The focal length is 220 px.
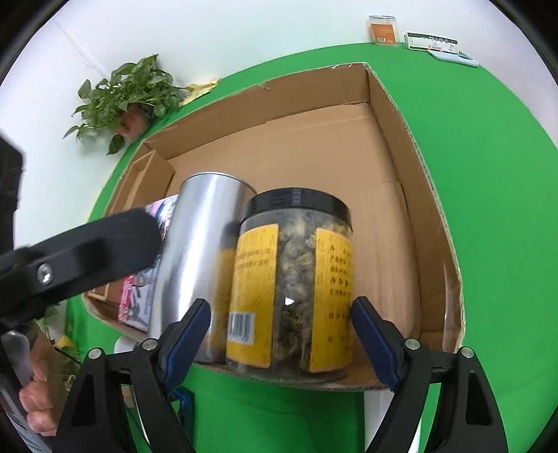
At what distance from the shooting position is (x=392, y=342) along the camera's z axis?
0.07 m

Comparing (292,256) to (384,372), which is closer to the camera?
(384,372)

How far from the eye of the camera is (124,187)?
0.988 ft

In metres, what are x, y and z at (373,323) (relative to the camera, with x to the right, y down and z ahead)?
(0.042, 0.038, 0.085)

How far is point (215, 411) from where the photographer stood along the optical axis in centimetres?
18.2

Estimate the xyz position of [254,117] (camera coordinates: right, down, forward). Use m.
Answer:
(-0.039, -0.186, 0.284)

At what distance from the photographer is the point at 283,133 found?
0.888 feet

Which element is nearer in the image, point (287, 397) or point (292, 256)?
point (292, 256)

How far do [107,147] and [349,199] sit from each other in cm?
106.3

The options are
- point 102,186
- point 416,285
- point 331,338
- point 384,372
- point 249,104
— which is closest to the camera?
point 384,372

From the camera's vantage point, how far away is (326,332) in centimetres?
10.2

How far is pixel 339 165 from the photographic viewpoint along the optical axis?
22.0 cm

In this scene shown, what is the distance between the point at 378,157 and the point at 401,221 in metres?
0.08

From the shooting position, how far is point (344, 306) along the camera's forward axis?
11.1 centimetres

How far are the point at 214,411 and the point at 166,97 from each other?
90.6 centimetres

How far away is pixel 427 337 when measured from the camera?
118mm

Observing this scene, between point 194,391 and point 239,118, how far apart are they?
0.39 metres

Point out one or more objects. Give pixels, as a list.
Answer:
- green table cover (488, 174)
